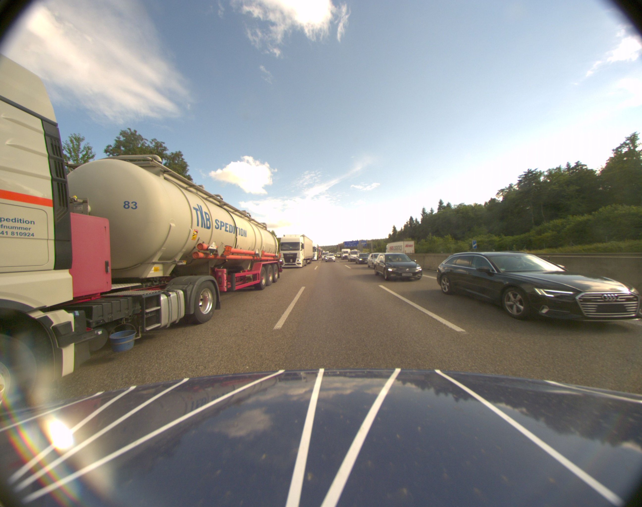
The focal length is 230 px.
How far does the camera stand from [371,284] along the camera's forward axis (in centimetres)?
1166

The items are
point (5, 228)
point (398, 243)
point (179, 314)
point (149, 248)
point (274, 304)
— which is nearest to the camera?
point (5, 228)

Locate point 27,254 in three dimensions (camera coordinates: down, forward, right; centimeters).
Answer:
(-2, 220, -287)

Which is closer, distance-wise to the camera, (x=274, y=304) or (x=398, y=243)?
(x=274, y=304)

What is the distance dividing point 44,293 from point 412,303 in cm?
758

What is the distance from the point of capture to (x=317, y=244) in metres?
50.4

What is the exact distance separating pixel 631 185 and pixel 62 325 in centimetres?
10694

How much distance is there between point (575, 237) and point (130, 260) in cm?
5350

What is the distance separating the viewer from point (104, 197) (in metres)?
3.86

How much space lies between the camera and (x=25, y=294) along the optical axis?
219 cm

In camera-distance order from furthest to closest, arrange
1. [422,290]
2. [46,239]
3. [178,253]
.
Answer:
[422,290]
[178,253]
[46,239]

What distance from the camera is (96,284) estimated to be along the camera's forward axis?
10.3ft

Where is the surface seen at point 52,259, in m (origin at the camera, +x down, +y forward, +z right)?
(0.04, 2.34, -2.80)

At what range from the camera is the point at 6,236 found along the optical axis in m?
2.06

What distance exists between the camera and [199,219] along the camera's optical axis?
17.8 ft

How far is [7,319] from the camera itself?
204cm

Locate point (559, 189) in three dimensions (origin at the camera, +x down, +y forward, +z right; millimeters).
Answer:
(-20763, 70661, 74322)

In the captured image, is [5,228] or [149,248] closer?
[5,228]

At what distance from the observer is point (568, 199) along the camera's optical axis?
239ft

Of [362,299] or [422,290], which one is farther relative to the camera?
[422,290]

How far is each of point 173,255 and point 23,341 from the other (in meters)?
2.83

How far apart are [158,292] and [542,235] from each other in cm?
5831

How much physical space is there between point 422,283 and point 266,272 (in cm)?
778
